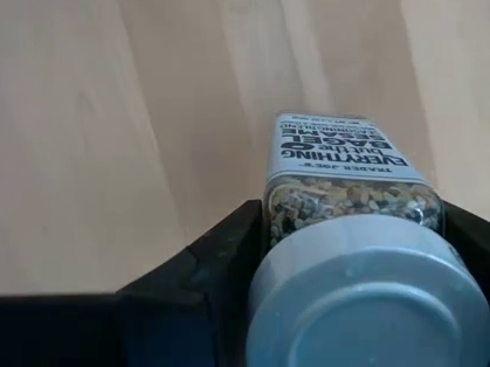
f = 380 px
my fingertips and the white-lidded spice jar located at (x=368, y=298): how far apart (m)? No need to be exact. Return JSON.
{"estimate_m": 0.05}
